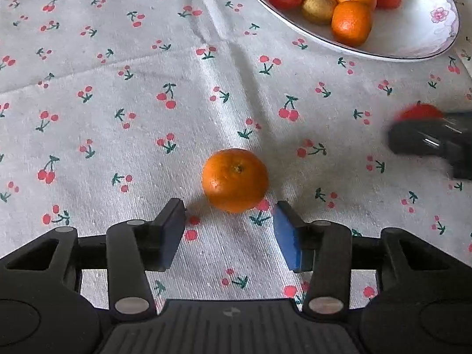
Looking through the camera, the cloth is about 20.2 centimetres away.
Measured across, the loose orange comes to 3.3 centimetres.
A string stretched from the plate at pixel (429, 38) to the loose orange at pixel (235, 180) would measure 18.6 centimetres.
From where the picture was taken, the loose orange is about 15.2 centimetres away.
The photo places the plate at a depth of 21.2 centimetres.
